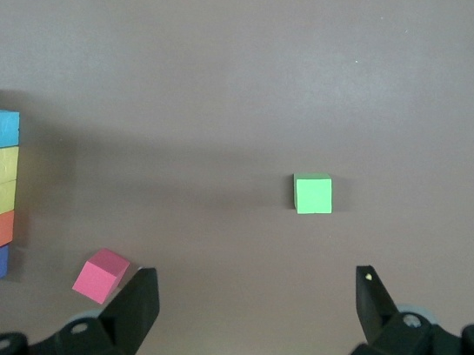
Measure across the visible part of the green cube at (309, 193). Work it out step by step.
Physical span ~ 6.3 cm
Opposite edges: (294, 193), (331, 193)
Apparent span = 331 - 294 = 37 px
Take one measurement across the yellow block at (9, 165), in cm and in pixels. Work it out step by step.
Physical span ~ 6.2 cm
Opposite edges: (9, 147), (9, 180)
Apparent span = 180 - 147 = 33 px
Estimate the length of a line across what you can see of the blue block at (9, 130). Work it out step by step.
Physical span ~ 6.2 cm
Opposite edges: (9, 111), (9, 146)
Apparent span = 146 - 111 = 35 px
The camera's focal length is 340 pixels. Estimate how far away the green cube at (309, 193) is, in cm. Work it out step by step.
Depth = focal length * physical span / apparent span = 340 * 6.3 / 37 = 57.9 cm
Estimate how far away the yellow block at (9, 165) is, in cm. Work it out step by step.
Depth = focal length * physical span / apparent span = 340 * 6.2 / 33 = 63.9 cm
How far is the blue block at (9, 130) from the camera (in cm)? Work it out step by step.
Depth = focal length * physical span / apparent span = 340 * 6.2 / 35 = 60.2 cm
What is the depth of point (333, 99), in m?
0.61
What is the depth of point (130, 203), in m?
0.63
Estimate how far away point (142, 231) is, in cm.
63.8
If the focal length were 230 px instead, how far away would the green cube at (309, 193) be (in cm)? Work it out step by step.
Depth = focal length * physical span / apparent span = 230 * 6.3 / 37 = 39.2 cm
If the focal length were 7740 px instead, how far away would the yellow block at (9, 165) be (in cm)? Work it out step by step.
Depth = focal length * physical span / apparent span = 7740 * 6.2 / 33 = 1454.2 cm
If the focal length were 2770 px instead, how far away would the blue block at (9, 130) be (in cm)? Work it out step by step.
Depth = focal length * physical span / apparent span = 2770 * 6.2 / 35 = 490.7 cm
